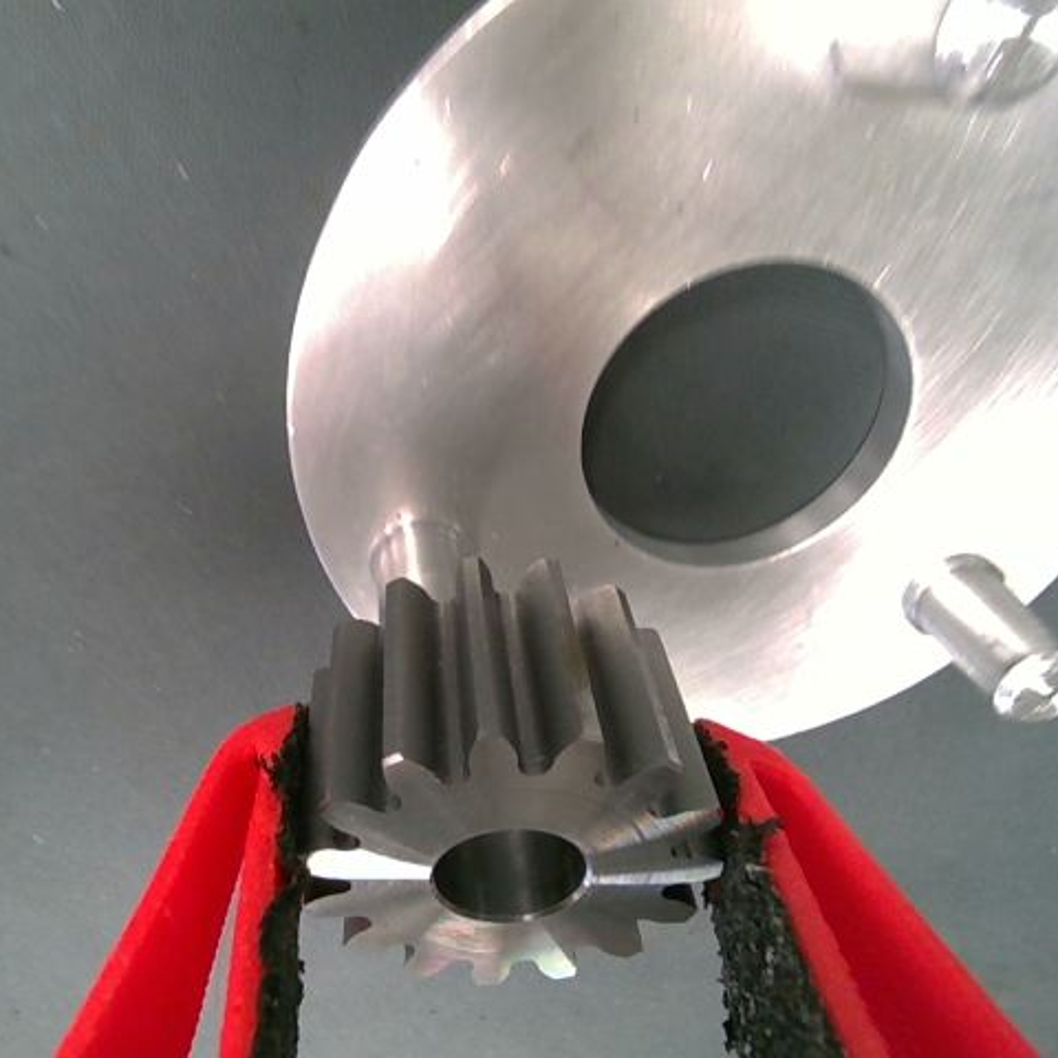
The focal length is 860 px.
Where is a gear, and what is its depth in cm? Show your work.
Location: (514, 794)
Opposite edges: (311, 771), (706, 771)
Size in pixels = 706 − 311 = 395 px
Actual size ≈ 3.7 cm
Depth = focal length × actual size ÷ size in pixels = 860 × 3.7 ÷ 395 = 8.1 cm
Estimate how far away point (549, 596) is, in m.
0.089
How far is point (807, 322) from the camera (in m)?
0.125
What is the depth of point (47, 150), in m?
0.106
